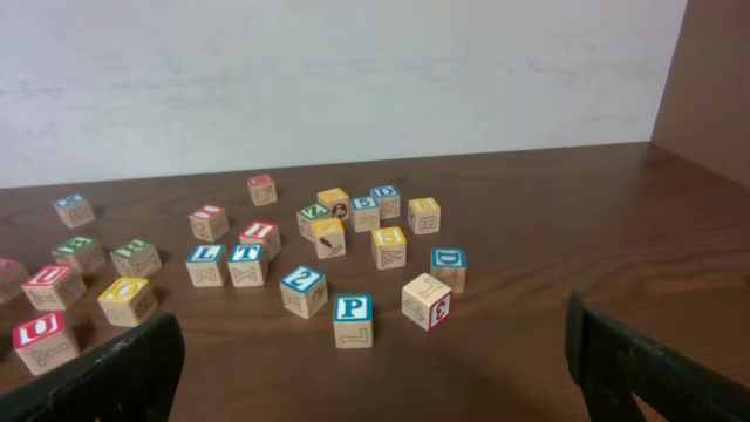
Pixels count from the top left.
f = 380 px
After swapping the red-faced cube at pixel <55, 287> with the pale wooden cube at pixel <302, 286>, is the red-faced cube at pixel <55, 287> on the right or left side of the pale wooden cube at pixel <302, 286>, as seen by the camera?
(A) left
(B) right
(B)
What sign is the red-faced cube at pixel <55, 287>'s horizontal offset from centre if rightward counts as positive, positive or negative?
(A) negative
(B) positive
(A)
